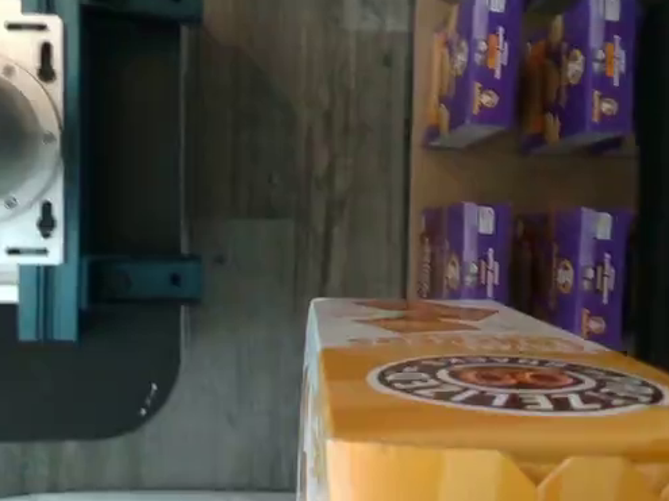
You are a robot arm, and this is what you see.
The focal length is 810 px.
I'd like to know the distance between the point at (107, 432) and the point at (293, 53). (Unit: centimeters)
Answer: 55.8 centimeters
What depth would a depth sensor at the camera report for the point at (139, 466), in centimeters?
Answer: 102.9 centimeters
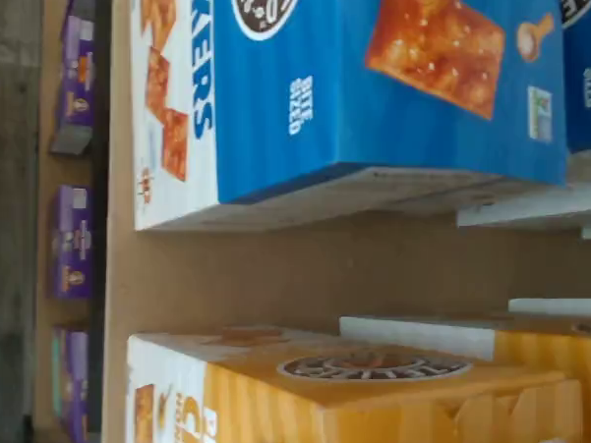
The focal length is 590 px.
I'd like to know the distance between the point at (572, 0) and the point at (396, 27). (Unit: centimeters)
Answer: 11.3 centimeters
What depth would a depth sensor at the camera report for the point at (61, 193), in centimeters?
Answer: 73.3 centimeters
